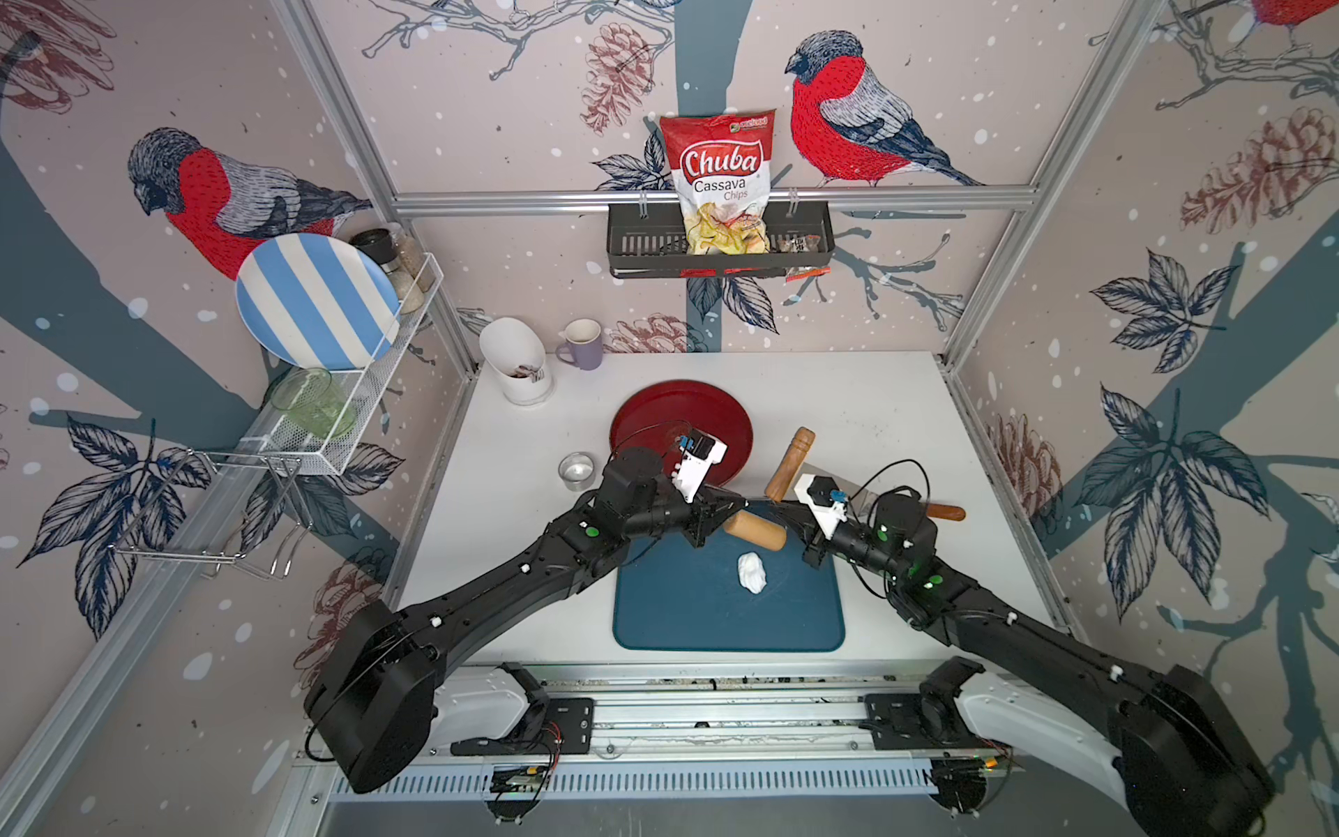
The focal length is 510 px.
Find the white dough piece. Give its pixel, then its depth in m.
(752, 573), 0.873 m
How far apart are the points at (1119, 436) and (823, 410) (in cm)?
50.4
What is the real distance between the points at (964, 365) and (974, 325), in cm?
11.7
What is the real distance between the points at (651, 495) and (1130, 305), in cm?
78.4
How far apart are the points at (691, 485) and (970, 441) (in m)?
0.736
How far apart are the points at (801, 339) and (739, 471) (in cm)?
41.3
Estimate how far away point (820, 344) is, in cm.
126.6
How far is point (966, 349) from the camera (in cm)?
122.6
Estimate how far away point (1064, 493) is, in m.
0.922
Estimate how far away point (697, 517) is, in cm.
66.4
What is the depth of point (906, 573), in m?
0.623
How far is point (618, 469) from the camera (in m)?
0.598
